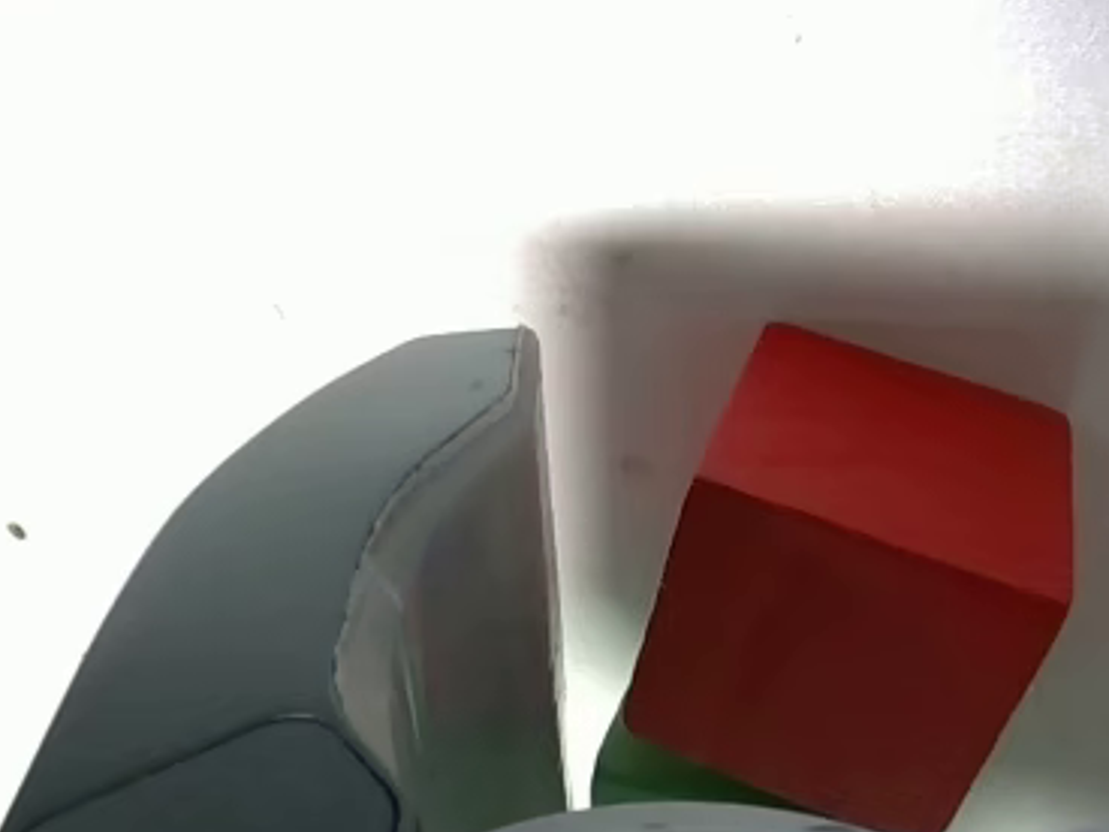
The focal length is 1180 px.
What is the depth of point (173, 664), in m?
0.080
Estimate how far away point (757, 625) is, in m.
0.125
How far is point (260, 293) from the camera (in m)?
0.185
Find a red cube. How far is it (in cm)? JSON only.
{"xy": [869, 577], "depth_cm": 11.8}
